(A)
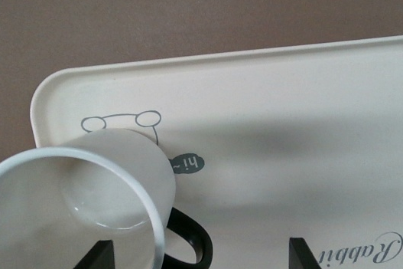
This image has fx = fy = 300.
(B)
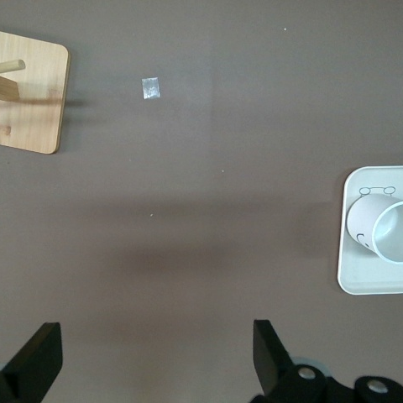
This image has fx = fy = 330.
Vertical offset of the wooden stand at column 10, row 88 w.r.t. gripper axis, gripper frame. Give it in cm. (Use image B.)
Up: 20.1 cm
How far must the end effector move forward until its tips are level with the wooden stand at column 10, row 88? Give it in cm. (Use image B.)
31.0 cm
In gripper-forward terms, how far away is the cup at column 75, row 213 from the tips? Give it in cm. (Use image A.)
5.8 cm
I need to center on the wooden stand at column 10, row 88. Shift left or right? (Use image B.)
Left
